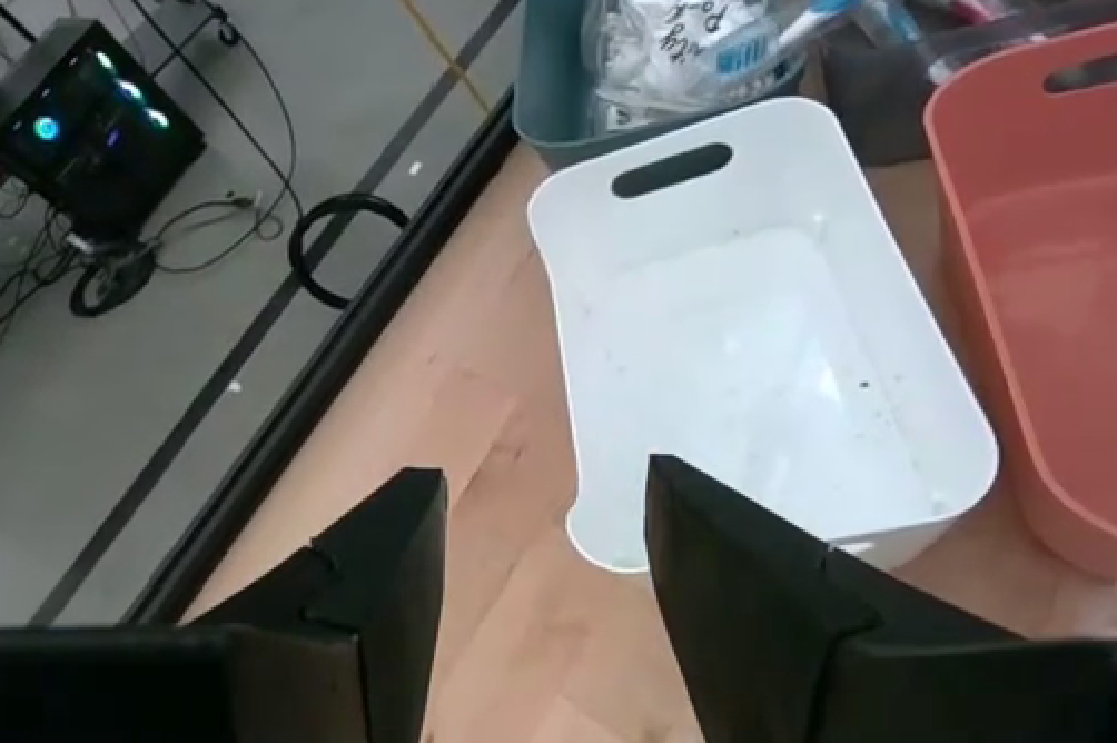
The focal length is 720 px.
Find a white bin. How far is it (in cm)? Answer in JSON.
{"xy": [762, 370], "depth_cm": 33.8}
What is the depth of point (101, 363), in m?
2.007
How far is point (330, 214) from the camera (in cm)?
150.6
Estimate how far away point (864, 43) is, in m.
0.385
